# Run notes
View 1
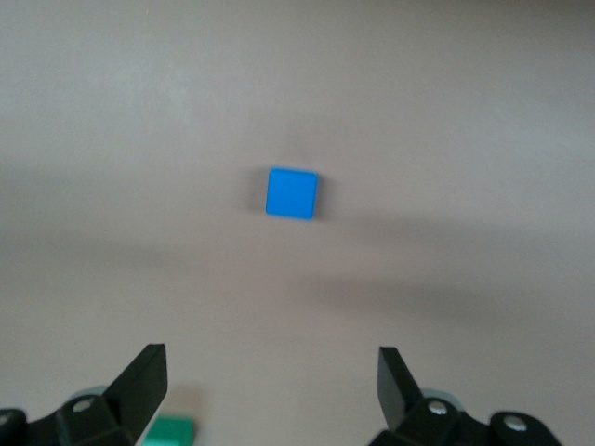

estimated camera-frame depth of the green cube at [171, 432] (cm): 47.2
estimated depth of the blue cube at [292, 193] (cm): 36.9
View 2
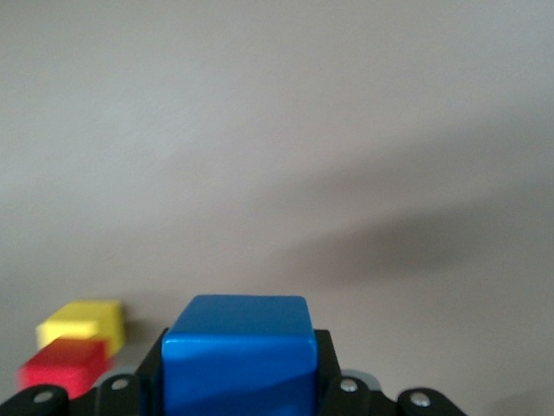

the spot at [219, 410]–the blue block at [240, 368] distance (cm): 1.7
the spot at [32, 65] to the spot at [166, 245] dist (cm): 20.2
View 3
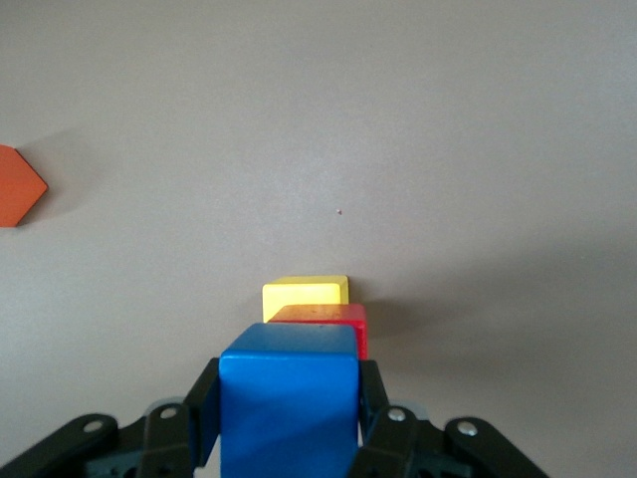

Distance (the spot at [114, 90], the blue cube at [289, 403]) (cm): 29.6
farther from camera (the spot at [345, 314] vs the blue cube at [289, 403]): spot at [345, 314]
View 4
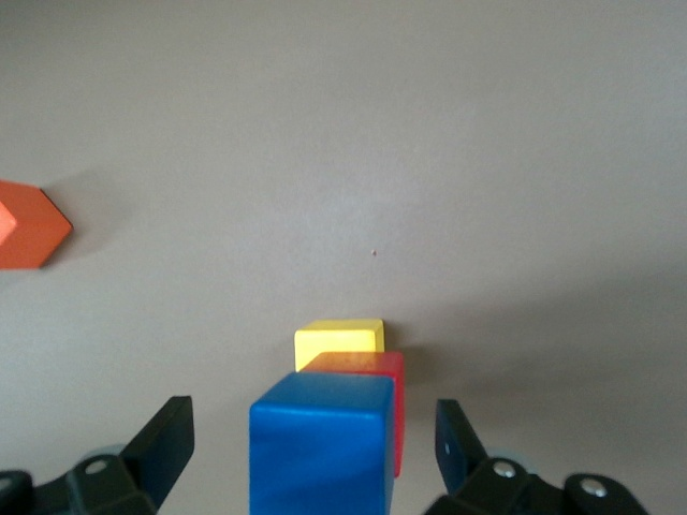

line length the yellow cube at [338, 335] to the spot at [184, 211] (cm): 16.3
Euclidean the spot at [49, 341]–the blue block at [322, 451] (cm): 31.0
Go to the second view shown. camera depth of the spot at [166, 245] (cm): 37.5
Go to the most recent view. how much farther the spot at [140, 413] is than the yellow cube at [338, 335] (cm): 7.7
